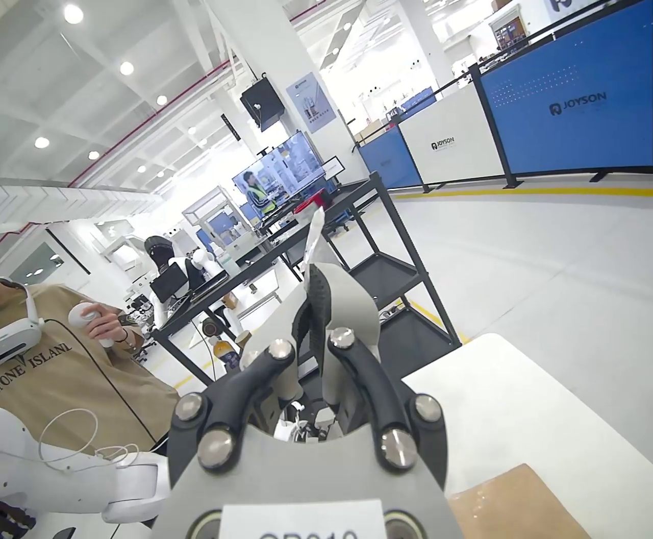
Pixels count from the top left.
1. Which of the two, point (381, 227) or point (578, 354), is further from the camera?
Point (381, 227).
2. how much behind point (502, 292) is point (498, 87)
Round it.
Approx. 0.3m.
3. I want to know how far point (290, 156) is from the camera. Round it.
Approx. 3.3m.
